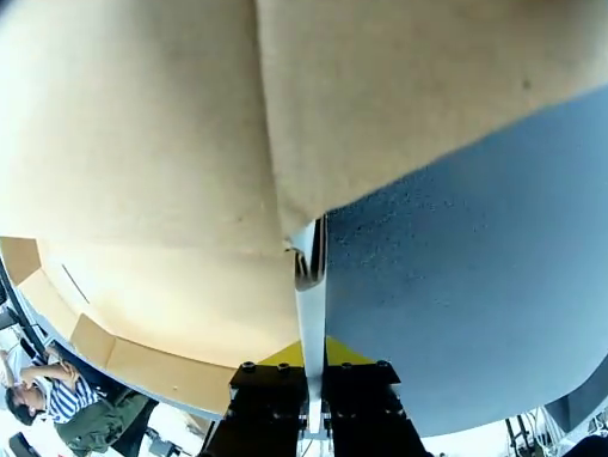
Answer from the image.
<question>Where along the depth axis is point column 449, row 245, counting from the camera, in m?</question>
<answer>about 0.114 m</answer>
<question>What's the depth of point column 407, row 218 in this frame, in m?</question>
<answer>about 0.113 m</answer>
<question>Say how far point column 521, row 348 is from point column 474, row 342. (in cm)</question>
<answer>about 5.9 cm</answer>
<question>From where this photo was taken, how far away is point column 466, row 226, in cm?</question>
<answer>about 10.9 cm</answer>
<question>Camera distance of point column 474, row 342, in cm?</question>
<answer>about 13.2 cm</answer>
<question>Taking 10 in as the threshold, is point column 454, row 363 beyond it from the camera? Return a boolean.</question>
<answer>false</answer>
